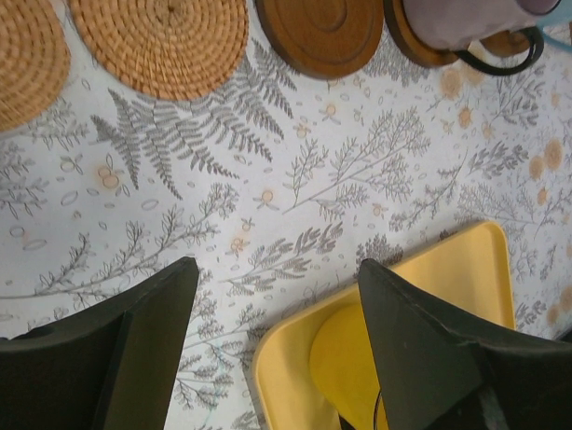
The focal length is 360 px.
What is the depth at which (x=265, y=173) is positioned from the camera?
0.879ft

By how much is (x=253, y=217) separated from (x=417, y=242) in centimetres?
17.3

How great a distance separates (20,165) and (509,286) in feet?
1.505

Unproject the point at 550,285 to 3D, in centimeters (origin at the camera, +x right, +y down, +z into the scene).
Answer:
(34.6, 9.3, 46.9)

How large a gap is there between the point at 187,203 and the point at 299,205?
86 millimetres

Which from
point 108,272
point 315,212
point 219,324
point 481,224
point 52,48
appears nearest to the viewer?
point 52,48

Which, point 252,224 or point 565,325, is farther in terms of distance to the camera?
point 565,325

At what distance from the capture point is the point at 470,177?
1.237 ft

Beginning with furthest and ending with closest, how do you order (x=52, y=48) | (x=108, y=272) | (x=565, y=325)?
1. (x=565, y=325)
2. (x=108, y=272)
3. (x=52, y=48)

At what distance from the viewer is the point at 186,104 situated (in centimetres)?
23.8

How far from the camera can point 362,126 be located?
30.6 centimetres

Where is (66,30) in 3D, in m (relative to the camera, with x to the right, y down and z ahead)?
(-0.124, -0.105, 0.204)

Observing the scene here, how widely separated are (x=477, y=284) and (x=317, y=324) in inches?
8.20

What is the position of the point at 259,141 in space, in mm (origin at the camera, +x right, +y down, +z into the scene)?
(-19, -53, 264)

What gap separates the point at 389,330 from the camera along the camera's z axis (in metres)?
0.105

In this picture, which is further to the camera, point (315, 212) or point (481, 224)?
point (481, 224)

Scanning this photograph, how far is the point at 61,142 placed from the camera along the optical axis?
0.207m

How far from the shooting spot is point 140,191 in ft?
0.750

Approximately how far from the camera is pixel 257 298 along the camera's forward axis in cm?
27.3

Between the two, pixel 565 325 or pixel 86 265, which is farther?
pixel 565 325

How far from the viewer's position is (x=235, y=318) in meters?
0.265

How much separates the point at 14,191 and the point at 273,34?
0.190 m

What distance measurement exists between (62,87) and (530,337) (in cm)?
23.8
